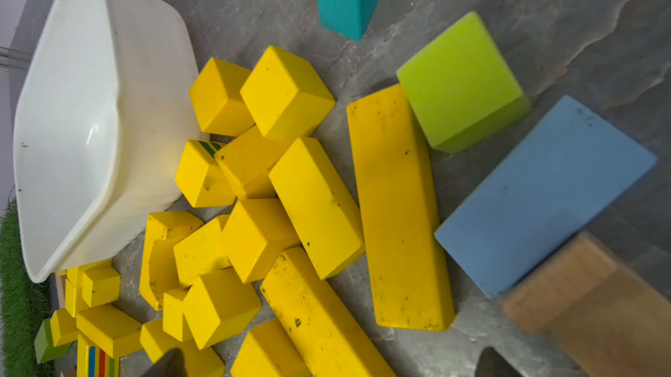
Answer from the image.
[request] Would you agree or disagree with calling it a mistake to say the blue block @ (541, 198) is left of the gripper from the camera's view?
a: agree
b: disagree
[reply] a: agree
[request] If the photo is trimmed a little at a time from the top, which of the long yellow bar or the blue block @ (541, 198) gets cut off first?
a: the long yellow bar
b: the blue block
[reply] b: the blue block
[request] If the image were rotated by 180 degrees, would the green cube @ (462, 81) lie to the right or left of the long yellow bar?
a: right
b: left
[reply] b: left
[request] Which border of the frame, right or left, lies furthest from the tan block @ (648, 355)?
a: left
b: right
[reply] a: left
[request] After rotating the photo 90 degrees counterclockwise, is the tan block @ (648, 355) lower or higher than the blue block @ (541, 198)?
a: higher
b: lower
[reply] a: higher
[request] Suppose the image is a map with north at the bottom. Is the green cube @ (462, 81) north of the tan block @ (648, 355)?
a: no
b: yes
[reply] a: no
